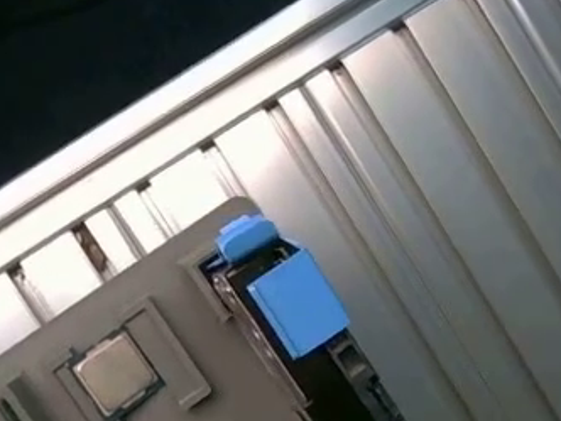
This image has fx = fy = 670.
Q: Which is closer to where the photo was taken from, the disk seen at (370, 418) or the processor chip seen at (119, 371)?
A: disk
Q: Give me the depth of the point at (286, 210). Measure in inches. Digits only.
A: 13.9
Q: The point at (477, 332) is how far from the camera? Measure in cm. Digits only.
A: 35.9
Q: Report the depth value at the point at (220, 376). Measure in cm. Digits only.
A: 33.5
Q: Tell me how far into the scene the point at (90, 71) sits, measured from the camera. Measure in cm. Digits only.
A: 113.2
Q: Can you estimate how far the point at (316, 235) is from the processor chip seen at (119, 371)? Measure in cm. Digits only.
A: 12.3
